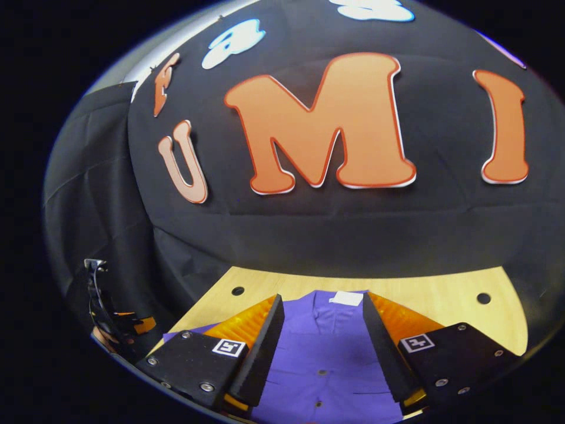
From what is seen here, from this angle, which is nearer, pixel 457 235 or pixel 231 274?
pixel 457 235

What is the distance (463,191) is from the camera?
0.245m

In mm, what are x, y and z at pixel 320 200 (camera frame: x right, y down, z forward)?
(80, -28, 396)

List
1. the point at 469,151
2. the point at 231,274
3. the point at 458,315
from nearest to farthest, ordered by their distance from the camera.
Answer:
the point at 469,151 → the point at 458,315 → the point at 231,274

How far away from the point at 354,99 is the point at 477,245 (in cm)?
51.7

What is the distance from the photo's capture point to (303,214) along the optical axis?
0.440 metres

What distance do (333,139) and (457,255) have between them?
48.8 cm

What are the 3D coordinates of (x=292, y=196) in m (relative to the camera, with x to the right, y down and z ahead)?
(0.022, -0.039, 0.418)

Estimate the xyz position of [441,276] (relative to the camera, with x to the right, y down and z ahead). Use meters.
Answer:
(0.498, 0.238, 0.412)

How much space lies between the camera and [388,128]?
0.816 feet

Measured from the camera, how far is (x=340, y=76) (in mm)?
229

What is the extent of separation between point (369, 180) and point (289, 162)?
0.161 meters

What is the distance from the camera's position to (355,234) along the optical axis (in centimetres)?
42.5

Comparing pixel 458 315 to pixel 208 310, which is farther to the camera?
pixel 208 310

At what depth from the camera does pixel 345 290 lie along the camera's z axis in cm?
52.6

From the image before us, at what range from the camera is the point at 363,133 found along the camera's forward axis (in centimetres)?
27.4

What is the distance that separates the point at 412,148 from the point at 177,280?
109.9cm

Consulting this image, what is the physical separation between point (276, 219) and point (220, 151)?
0.240m

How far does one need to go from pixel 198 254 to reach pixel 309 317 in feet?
2.029

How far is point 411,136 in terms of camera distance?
0.239 m

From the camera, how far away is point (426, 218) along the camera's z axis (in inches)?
12.59

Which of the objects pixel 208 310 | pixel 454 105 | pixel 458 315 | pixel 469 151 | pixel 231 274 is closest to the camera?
pixel 454 105
